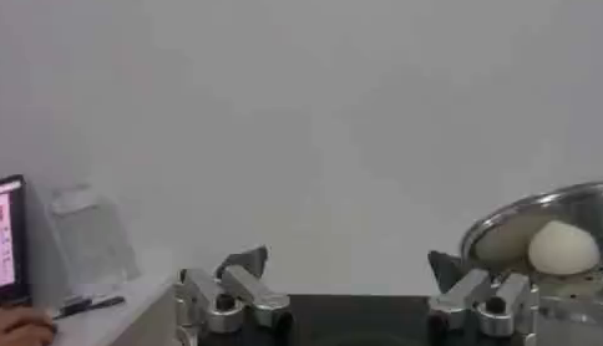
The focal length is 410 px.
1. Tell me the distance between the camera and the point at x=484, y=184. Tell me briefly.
About 66.9 cm.
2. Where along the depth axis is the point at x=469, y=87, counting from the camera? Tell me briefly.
Looks like 64.0 cm.
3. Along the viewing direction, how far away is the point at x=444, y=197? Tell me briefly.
Close to 68.5 cm.
